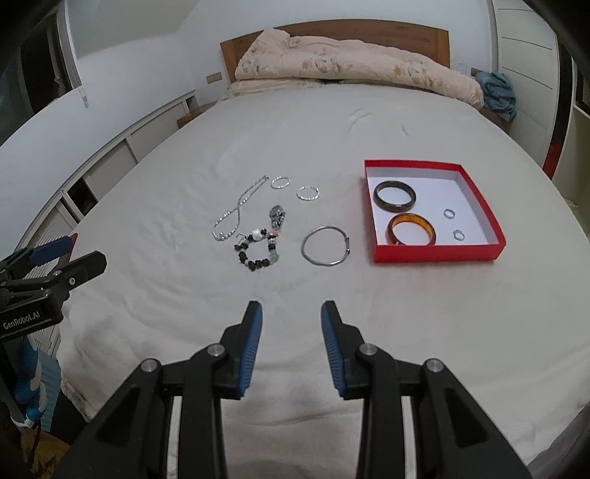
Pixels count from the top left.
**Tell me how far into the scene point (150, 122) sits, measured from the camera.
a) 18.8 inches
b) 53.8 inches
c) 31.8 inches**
b

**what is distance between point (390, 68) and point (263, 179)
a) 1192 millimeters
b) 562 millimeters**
a

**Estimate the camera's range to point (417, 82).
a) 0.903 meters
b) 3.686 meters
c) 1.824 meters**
a

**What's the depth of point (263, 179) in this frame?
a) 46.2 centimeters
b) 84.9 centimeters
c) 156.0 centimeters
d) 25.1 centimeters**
a

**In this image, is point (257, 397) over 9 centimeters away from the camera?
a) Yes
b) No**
a

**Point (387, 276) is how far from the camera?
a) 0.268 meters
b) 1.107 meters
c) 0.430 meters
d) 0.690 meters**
a

